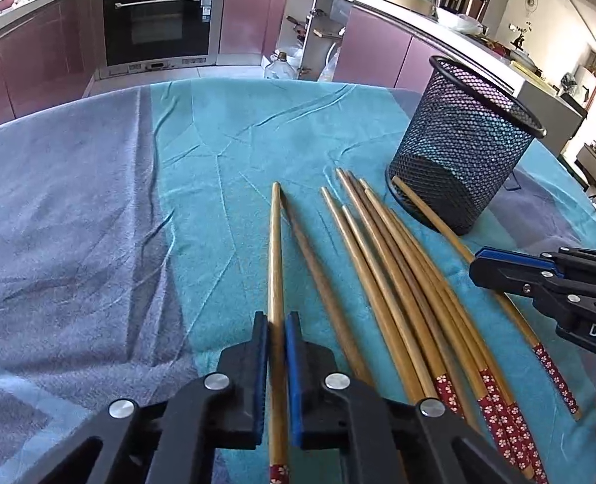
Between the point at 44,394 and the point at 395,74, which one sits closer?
the point at 44,394

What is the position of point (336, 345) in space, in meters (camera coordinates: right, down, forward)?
(0.017, 0.046, 0.131)

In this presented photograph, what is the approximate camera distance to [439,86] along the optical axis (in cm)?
14.8

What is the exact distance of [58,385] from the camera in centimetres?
8.7

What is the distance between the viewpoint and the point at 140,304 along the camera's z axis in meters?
0.120

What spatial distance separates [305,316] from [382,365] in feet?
0.139

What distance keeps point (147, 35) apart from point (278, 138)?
2135 millimetres

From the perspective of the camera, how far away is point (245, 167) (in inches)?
7.47

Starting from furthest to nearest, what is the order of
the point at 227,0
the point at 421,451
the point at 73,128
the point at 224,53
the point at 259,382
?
the point at 224,53, the point at 227,0, the point at 73,128, the point at 259,382, the point at 421,451

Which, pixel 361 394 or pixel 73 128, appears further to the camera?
pixel 73 128

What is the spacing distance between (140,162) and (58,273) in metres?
0.088

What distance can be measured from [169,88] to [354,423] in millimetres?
263

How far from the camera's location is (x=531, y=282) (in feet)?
0.404

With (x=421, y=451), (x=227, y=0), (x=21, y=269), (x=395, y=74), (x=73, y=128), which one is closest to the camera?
(x=421, y=451)

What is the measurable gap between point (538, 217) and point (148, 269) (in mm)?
344

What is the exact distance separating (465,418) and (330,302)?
0.298ft

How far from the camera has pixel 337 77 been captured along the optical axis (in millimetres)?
1252

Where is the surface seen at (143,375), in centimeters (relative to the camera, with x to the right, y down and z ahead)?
(-6.0, 5.3, 10.2)

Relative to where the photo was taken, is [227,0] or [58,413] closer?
[58,413]

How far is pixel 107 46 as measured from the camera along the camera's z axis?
1483 millimetres

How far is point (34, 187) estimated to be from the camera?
141 mm

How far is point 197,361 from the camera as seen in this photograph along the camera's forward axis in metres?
0.112

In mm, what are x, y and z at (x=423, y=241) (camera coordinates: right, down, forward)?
(79, 0, 184)
